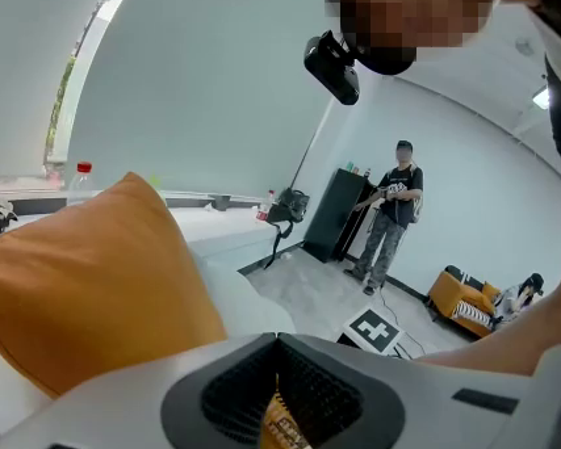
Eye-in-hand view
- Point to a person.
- [389, 212]
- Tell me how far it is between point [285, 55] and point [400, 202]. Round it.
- Approximately 1.6 meters
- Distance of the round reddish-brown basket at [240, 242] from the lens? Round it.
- I can't find the round reddish-brown basket in this picture.
